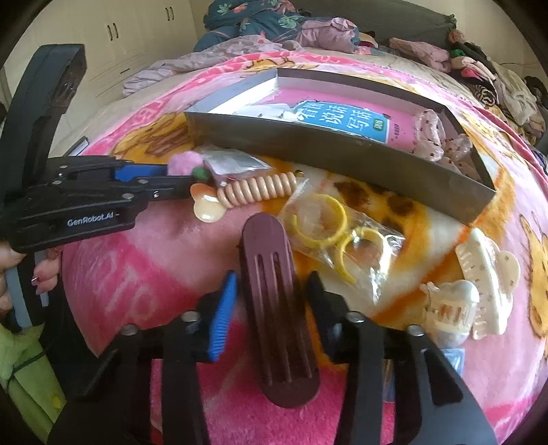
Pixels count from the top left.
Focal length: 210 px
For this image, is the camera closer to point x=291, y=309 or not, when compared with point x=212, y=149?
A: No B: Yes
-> B
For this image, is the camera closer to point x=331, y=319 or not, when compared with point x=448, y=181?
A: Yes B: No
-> A
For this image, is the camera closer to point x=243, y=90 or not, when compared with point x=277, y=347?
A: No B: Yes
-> A
